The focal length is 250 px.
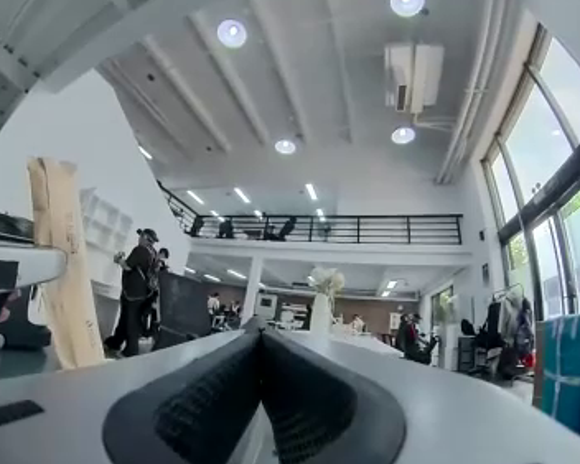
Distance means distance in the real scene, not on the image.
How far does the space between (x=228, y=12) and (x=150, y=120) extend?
3835mm

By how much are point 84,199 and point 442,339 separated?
23.829 ft

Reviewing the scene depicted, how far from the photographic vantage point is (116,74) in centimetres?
446.9

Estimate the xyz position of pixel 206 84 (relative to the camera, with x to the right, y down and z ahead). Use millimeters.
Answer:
(-2037, -3680, 5367)

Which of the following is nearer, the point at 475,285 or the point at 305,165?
the point at 475,285

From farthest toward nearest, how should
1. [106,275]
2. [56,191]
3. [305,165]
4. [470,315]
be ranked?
1. [305,165]
2. [470,315]
3. [106,275]
4. [56,191]

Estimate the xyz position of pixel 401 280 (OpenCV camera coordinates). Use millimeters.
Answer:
(2992, 1325, 6467)

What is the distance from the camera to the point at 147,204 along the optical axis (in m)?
3.910

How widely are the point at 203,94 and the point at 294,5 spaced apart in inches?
127.60

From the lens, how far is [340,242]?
6.022 meters

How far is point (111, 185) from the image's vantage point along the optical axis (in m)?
3.070

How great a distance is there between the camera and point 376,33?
3.736 metres

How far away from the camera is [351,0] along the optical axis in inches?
127.44

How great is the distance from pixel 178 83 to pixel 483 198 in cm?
731.5

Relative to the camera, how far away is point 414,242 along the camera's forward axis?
5.595 m

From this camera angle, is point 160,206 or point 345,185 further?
point 345,185

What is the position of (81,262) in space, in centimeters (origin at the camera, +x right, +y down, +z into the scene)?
(-18.7, 3.1, 18.2)

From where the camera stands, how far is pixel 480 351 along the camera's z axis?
375.3 cm

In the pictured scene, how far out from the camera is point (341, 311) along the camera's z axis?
6.709 m

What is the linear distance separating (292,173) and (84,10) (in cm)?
589.3

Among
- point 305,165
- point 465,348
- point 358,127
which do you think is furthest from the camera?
point 305,165

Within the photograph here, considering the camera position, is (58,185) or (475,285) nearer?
(58,185)

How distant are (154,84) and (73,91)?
3.611 meters
